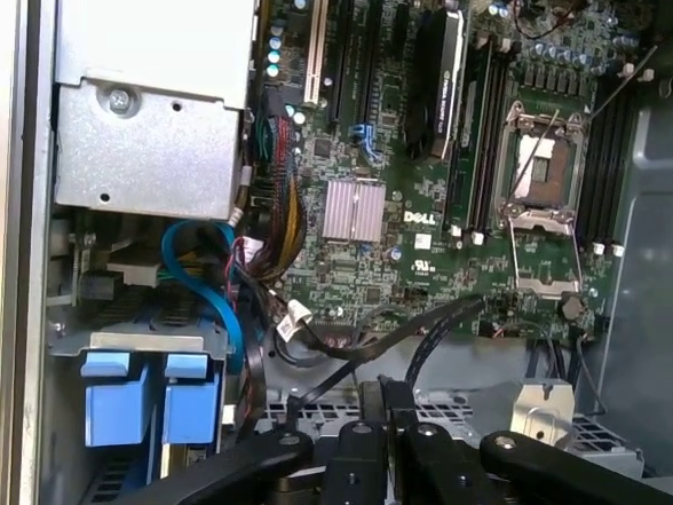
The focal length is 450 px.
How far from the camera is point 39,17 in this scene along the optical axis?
154 millimetres

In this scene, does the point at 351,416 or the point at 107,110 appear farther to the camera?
the point at 351,416

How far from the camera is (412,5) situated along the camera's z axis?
0.326 meters

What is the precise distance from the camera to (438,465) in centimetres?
9.7

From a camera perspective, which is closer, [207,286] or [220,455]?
[220,455]

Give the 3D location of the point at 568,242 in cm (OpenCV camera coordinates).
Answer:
(19.8, -0.9, 38.2)

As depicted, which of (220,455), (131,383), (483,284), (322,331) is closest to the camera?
(220,455)

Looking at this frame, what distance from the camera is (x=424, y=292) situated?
1.148ft

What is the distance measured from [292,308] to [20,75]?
157 millimetres

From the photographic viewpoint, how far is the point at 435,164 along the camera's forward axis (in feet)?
1.135

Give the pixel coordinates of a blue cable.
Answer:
(210, 294)

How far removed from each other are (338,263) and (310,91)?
124 millimetres

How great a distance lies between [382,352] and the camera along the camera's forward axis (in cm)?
33.6

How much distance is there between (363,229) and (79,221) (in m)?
0.192

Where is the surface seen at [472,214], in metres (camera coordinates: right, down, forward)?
(0.106, -0.029, 0.350)

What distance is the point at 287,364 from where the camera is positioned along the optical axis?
0.350 meters

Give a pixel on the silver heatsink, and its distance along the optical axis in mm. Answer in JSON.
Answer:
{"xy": [355, 210], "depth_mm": 329}

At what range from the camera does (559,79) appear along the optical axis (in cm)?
35.1

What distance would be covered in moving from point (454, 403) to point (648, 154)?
0.269m
